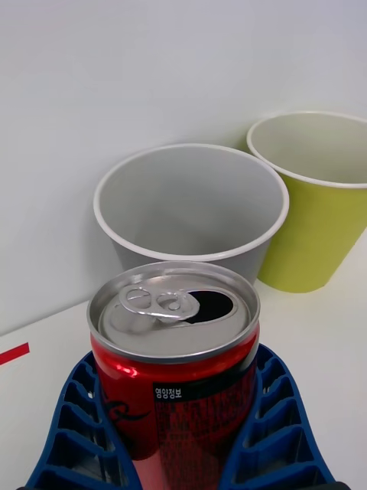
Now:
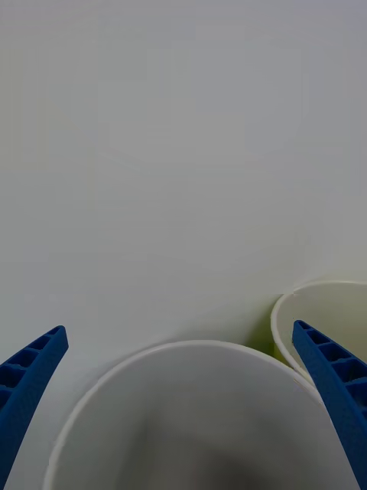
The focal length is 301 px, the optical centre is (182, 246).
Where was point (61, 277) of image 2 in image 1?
[87, 73]
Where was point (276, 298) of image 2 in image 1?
[255, 122]
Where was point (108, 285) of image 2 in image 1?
[121, 86]
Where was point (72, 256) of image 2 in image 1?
[94, 56]
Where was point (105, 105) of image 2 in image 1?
out of view
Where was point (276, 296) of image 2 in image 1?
[255, 120]
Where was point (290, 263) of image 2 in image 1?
[268, 90]
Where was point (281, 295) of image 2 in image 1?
[259, 119]
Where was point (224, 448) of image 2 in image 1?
[207, 229]
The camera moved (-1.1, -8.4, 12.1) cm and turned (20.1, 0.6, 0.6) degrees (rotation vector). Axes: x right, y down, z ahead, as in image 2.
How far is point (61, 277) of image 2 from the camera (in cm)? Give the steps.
Same point in image 1: (87, 73)
Lens distortion: small
With the camera's turn undone = (87, 73) rotated by (-20.1, -0.6, -0.6) degrees = (94, 195)
Disparity in y = 195 - 277 = -82 px
Pixels from centre = 195 - 246 = -51 px
Depth = (focal length * move down - pixels from centre * move ahead) / disparity = (301 * (-8.4) - (-51) * 12.1) / (-82) = (-2528.4 - (-617.1)) / (-82) = -1911.3 / (-82) = 23.3 cm
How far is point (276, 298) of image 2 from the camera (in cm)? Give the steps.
Same point in image 1: (255, 122)
Lens distortion: small
With the camera's turn undone = (255, 122) rotated by (-20.1, -0.6, -0.6) degrees = (246, 233)
Disparity in y = 233 - 298 = -65 px
Pixels from centre = 233 - 246 = -13 px
Depth = (focal length * move down - pixels from centre * move ahead) / disparity = (301 * (-8.4) - (-13) * 12.1) / (-65) = (-2528.4 - (-157.3)) / (-65) = -2371.1 / (-65) = 36.5 cm
